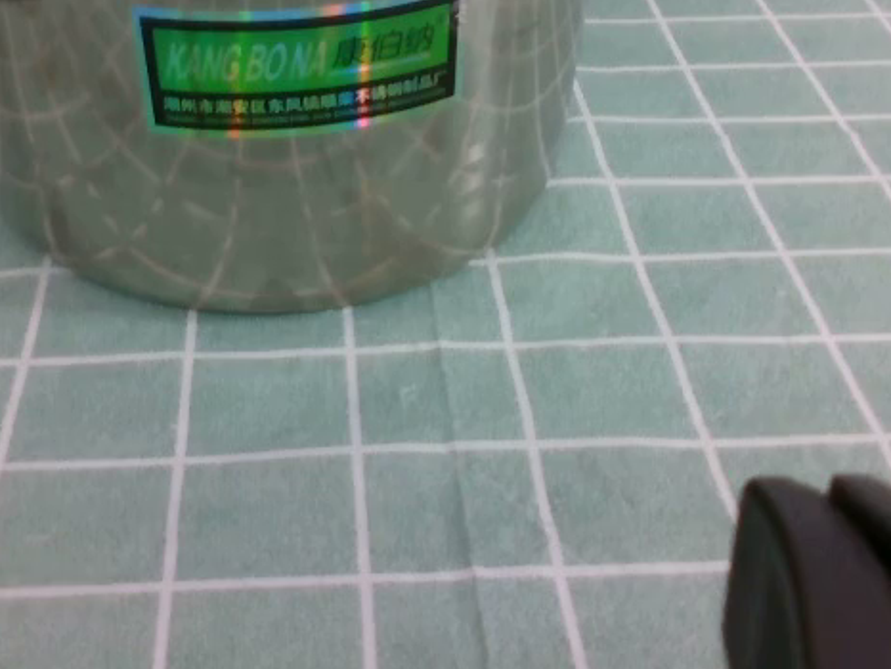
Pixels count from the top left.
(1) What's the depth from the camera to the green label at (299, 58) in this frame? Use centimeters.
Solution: About 30.0 centimeters.
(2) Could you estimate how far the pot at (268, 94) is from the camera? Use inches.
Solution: Around 12.1 inches.
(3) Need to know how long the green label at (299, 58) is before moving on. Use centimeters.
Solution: Estimated 8.4 centimeters.
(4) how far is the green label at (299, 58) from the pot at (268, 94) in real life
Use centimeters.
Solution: It comes to 1.4 centimeters.
